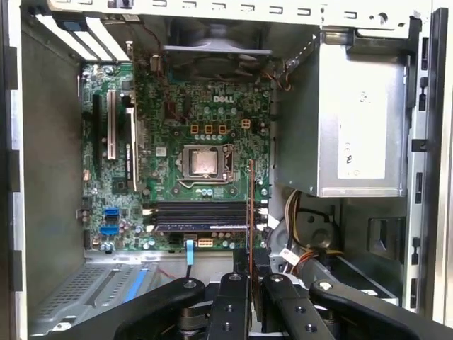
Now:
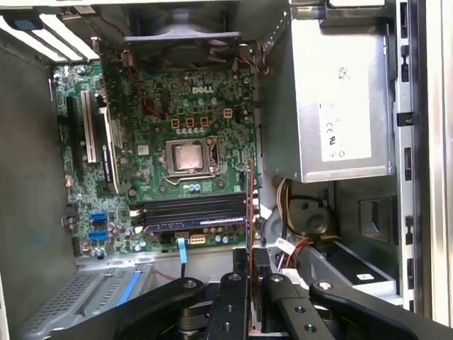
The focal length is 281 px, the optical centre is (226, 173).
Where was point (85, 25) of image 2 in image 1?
[124, 29]
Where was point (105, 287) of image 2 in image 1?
[114, 282]
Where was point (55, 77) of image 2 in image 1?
[84, 75]
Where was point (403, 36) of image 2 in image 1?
[423, 68]
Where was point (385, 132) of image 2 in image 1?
[399, 156]
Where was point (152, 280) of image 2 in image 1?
[157, 279]
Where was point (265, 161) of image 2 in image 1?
[277, 173]
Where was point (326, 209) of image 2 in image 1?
[332, 224]
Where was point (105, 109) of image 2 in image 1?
[132, 109]
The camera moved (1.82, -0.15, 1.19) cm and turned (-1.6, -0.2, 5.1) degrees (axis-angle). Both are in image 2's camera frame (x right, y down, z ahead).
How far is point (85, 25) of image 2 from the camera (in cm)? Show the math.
In image 1: (124, 29)
Lens distortion: small
Without the rotation = (124, 29) rotated by (1.6, 0.2, -5.1) degrees = (111, 29)
Shift in x = 111 − 85 = 26 px
Pixels from centre = 111 − 226 = -115 px
Depth = (focal length × move right − pixels from centre × move ahead) ÷ shift = (281 × 1.82 − (-115) × 1.19) ÷ 26 = (511.42 − (-136.85)) ÷ 26 = 648.27 ÷ 26 = 24.9 cm
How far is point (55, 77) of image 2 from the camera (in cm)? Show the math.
In image 1: (84, 75)
Lens distortion: small
Without the rotation = (84, 75) rotated by (1.6, 0.2, -5.1) degrees = (75, 79)
Shift in x = 75 − 55 = 20 px
Pixels from centre = 75 − 226 = -151 px
Depth = (focal length × move right − pixels from centre × move ahead) ÷ shift = (281 × 1.82 − (-151) × 1.19) ÷ 20 = (511.42 − (-179.69)) ÷ 20 = 691.11 ÷ 20 = 34.6 cm
